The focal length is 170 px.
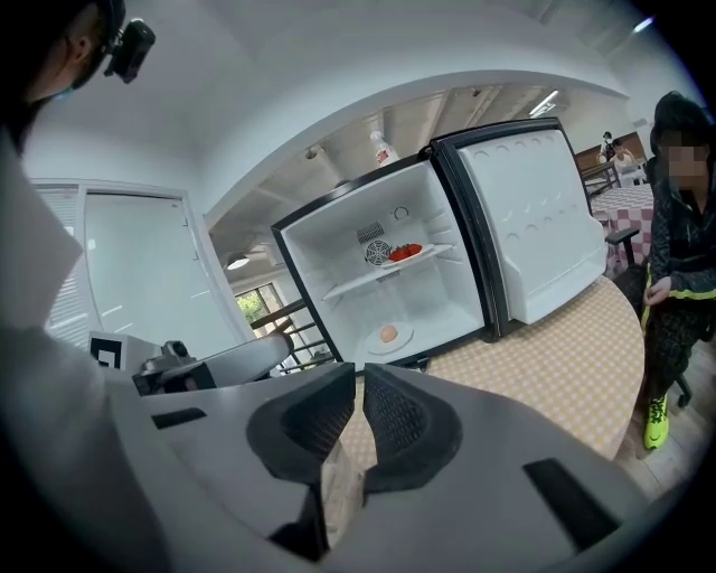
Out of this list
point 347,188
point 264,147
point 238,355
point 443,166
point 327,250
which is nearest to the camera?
point 238,355

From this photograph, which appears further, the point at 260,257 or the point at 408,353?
the point at 260,257

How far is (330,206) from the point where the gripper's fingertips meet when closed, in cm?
34.1

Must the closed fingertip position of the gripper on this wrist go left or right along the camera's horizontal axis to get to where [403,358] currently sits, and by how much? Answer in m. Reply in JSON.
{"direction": "right", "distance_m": 0.122}

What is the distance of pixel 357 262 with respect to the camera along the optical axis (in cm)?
58.5

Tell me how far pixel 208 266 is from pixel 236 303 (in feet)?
1.38

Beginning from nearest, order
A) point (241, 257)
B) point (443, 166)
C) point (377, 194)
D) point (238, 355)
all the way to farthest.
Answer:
point (238, 355), point (443, 166), point (377, 194), point (241, 257)

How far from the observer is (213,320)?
1106 mm

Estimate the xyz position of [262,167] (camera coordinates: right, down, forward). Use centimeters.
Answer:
(-85.0, -101.7, 116.1)

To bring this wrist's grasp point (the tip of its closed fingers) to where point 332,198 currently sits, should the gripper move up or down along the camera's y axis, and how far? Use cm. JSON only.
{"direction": "up", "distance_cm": 24.3}

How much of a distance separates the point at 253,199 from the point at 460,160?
4.11 metres

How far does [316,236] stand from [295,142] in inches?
48.44

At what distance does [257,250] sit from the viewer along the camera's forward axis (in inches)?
164.98

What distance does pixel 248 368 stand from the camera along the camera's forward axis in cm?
11.0

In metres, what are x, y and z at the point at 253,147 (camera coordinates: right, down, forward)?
(-0.932, -1.198, 1.072)

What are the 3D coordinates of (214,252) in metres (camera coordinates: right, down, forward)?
(-1.370, -0.304, 1.271)

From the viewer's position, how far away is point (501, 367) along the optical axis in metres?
0.28

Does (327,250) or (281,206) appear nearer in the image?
(327,250)

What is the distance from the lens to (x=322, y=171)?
12.095 feet

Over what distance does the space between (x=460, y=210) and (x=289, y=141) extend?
1.45 meters

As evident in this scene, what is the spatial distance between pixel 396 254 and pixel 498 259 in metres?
0.24

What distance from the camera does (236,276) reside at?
4.02 metres

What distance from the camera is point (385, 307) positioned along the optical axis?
609 mm

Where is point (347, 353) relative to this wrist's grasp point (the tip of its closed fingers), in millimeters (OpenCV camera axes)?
(-30, 139, 346)

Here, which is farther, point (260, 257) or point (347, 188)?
point (260, 257)

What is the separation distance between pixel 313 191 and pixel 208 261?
11.189 feet

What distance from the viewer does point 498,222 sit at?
265mm
